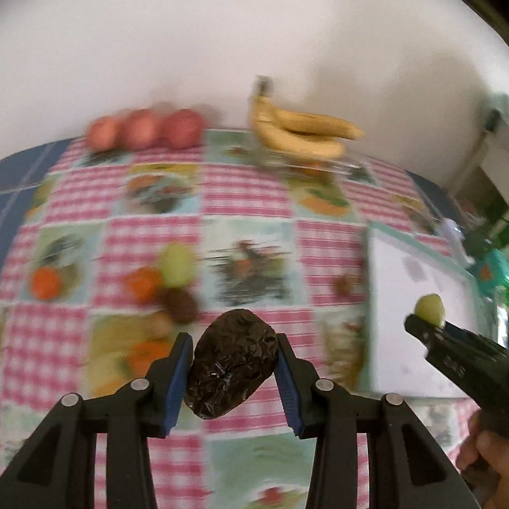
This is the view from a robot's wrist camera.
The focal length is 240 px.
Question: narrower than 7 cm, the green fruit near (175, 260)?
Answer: Yes.

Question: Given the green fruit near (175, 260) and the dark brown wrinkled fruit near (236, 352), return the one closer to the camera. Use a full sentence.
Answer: Out of the green fruit near (175, 260) and the dark brown wrinkled fruit near (236, 352), closest to the camera is the dark brown wrinkled fruit.

